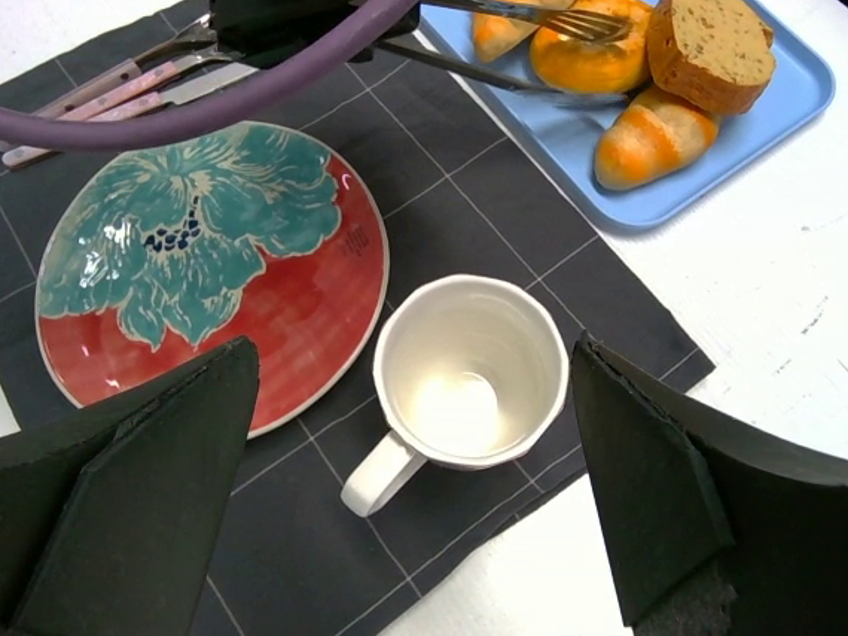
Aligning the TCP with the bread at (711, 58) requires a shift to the right.
